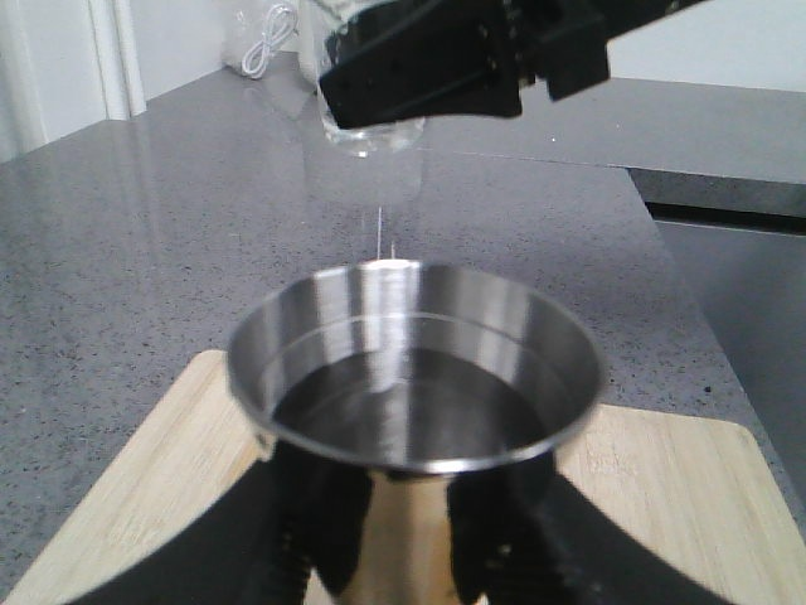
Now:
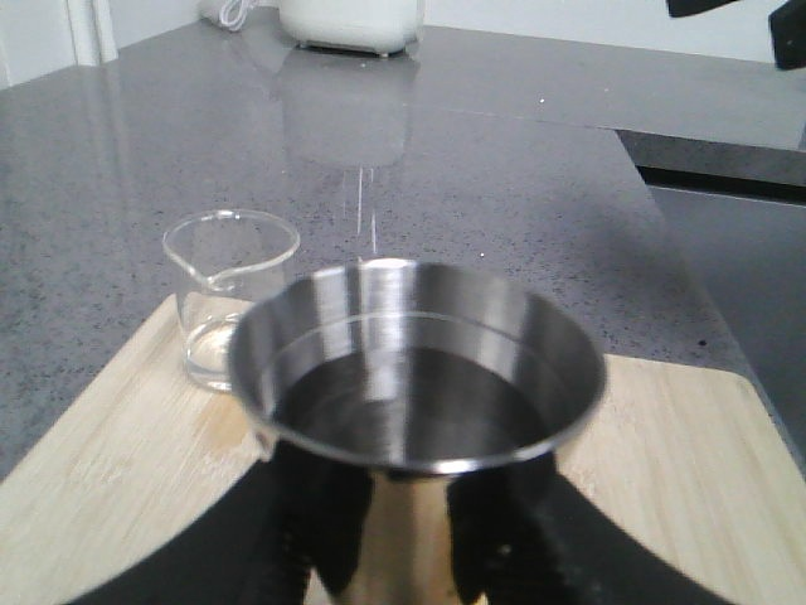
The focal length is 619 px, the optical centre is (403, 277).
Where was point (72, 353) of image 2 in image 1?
[108, 412]
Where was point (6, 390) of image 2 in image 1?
[49, 450]
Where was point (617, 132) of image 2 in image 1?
[628, 171]
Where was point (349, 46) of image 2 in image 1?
hidden
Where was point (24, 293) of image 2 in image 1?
[63, 353]
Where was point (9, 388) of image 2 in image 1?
[51, 449]
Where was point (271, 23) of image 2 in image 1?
[291, 68]
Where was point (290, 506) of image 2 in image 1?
on the gripper
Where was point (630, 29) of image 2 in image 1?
[641, 61]
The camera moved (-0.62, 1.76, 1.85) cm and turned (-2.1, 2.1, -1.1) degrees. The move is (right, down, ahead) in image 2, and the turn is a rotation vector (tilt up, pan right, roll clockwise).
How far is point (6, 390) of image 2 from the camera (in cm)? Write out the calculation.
In image 1: (49, 450)
Lens distortion: small
With the camera's turn undone = (49, 450) rotated by (2.1, -2.1, 1.1) degrees = (19, 422)
Shift in y = 422 - 390 = 32 px
Pixels from centre = 422 - 277 = 145 px
Depth = (focal length * move down - pixels from centre * move ahead) / shift = (619 * 1.76 - 145 * 1.85) / 32 = (1089.44 - 268.25) / 32 = 821.19 / 32 = 25.7 cm
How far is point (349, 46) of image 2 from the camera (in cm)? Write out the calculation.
In image 1: hidden, so can't triangulate
Depth by eye ≈ 91.5 cm
